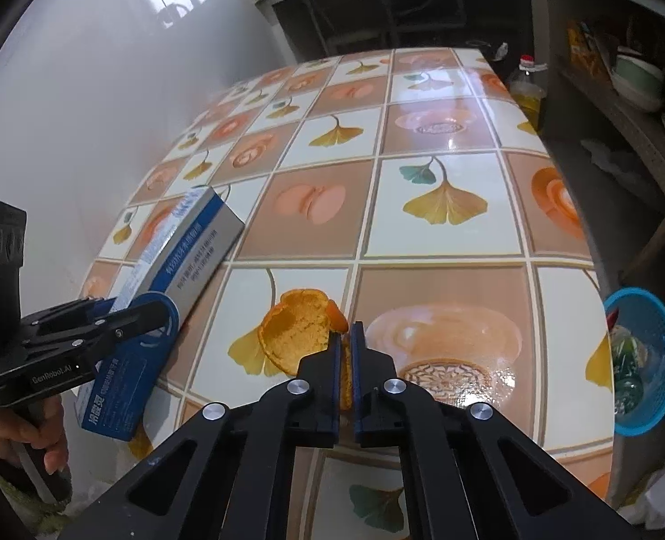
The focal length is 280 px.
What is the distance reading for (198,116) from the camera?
48.5 cm

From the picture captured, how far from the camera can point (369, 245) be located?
0.16 metres

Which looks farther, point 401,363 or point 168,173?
point 168,173

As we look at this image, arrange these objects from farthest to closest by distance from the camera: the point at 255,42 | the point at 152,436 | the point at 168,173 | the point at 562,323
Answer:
the point at 255,42, the point at 168,173, the point at 152,436, the point at 562,323

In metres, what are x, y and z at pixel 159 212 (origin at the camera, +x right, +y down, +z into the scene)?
(-0.219, -0.071, 0.292)

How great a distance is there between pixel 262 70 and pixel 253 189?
34.43 inches

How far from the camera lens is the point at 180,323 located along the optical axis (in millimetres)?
172

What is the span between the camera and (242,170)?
0.865 ft

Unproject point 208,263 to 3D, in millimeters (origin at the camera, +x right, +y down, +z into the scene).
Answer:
(-91, -5, 186)

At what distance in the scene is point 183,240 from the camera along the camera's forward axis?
0.545 ft

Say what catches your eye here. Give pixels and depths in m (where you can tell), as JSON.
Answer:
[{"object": "basket", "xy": [647, 356]}, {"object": "table", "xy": [436, 245], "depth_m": 0.143}, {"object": "orange peel", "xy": [293, 334], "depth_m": 0.126}]

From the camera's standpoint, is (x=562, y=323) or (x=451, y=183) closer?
(x=562, y=323)

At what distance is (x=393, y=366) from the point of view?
0.298 feet

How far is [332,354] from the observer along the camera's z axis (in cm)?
9.7

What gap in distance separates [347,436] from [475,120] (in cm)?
25.1

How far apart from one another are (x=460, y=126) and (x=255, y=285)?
0.21 metres

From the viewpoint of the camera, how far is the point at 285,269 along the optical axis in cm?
17.1

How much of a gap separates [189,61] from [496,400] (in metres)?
0.83
